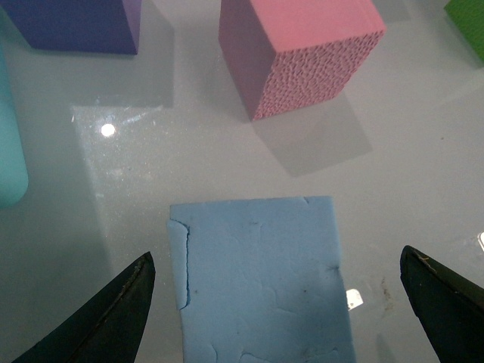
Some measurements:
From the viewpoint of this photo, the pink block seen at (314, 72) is 0.152 m away.
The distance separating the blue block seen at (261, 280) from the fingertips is 0.011 m.
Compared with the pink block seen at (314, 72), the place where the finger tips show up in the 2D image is lower.
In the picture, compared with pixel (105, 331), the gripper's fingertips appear higher.
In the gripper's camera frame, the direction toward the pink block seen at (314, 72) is up.
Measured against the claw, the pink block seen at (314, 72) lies right.
